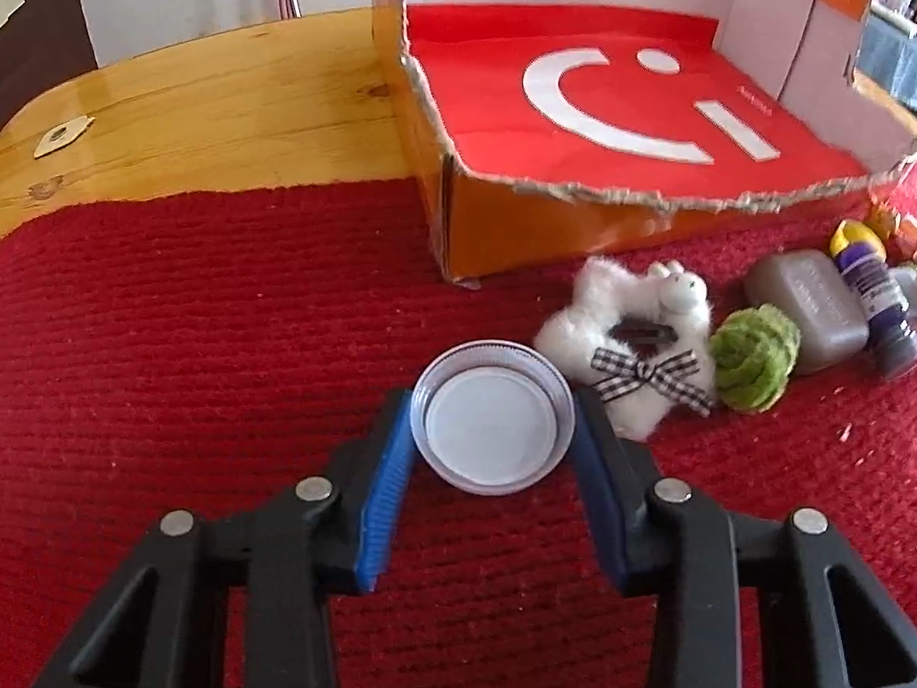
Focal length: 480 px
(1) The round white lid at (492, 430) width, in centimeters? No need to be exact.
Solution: Just about 4 cm.
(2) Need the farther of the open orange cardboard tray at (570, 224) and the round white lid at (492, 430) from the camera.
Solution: The open orange cardboard tray, I'd say.
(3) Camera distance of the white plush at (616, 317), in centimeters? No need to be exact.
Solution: The depth is 15 cm.
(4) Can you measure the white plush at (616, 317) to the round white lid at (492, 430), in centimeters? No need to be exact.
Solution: Approximately 6 cm.
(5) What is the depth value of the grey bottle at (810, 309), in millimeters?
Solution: I'd estimate 148 mm.
